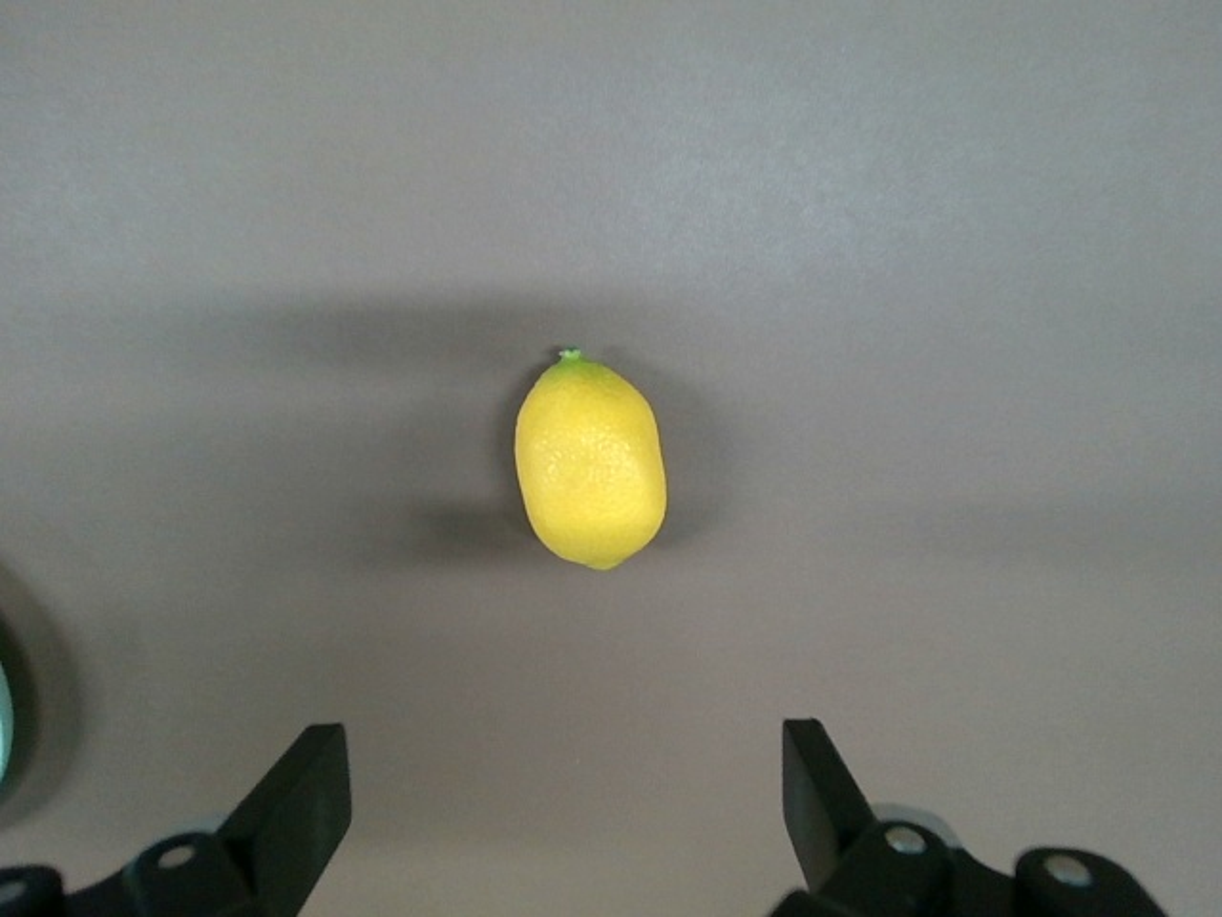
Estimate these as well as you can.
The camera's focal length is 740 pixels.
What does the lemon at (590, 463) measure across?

2.3 inches

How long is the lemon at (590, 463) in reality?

3.6 inches

